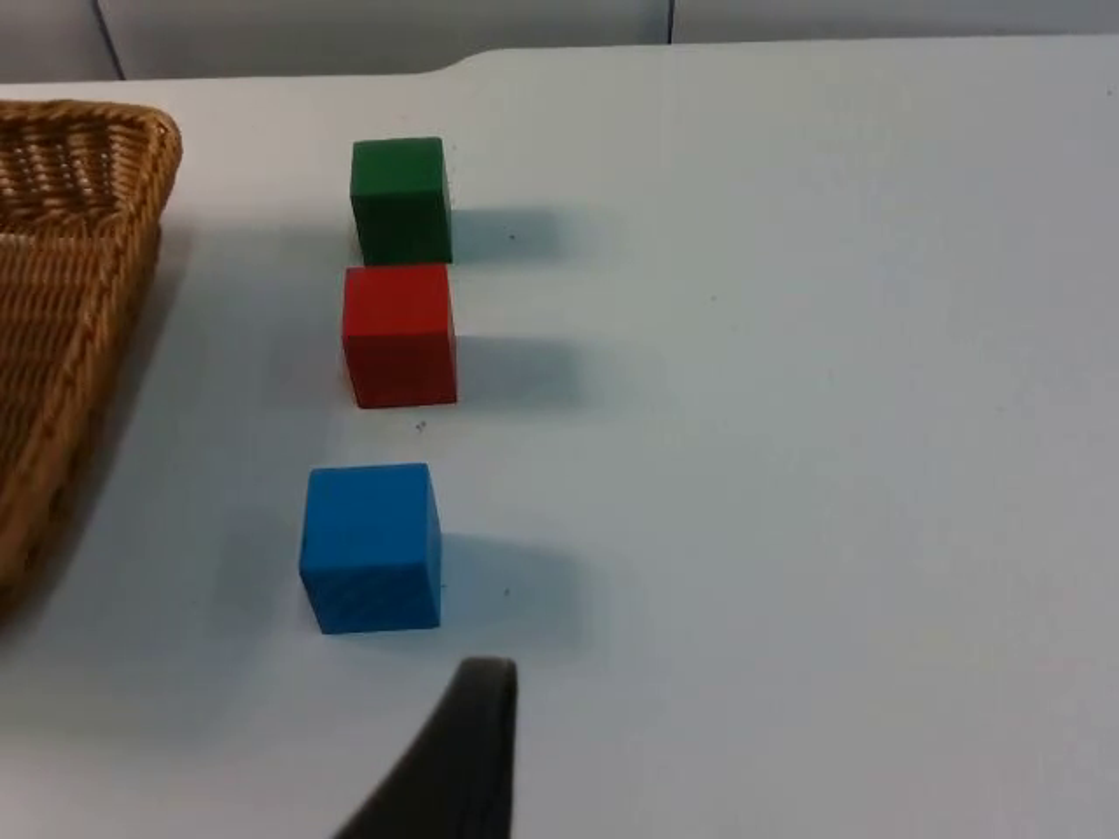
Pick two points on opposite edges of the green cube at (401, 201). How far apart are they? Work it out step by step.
Real span ≈ 5.2 cm
Edges: (353, 205), (449, 199)
Span in pixels = √((449 - 353)² + (205 - 199)²) = 96 px
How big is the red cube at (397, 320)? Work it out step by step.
Real span ≈ 7.0 cm
Edges: (395, 265), (402, 407)
Span in pixels = √((402 - 395)² + (407 - 265)²) = 142 px
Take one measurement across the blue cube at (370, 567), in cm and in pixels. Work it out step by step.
Real span ≈ 6.9 cm
Edges: (365, 466), (374, 630)
Span in pixels = √((374 - 365)² + (630 - 466)²) = 164 px
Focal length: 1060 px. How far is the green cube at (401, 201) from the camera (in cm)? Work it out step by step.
Distance = focal length × real span / span in pixels = 1060 × 5.2 / 96 = 57.4 cm
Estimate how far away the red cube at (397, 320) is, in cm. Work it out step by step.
Distance = focal length × real span / span in pixels = 1060 × 7.0 / 142 = 52.3 cm
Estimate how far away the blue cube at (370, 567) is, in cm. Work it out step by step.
Distance = focal length × real span / span in pixels = 1060 × 6.9 / 164 = 44.6 cm
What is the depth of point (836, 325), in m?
0.569
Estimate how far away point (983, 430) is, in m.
0.516
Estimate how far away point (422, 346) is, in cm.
50.3
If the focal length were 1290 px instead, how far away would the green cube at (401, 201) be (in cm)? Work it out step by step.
Distance = focal length × real span / span in pixels = 1290 × 5.2 / 96 = 69.9 cm
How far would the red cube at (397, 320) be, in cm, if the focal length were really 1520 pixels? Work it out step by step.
Distance = focal length × real span / span in pixels = 1520 × 7.0 / 142 = 74.9 cm
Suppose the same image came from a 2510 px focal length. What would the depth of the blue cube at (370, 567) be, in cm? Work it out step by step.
Distance = focal length × real span / span in pixels = 2510 × 6.9 / 164 = 105.6 cm
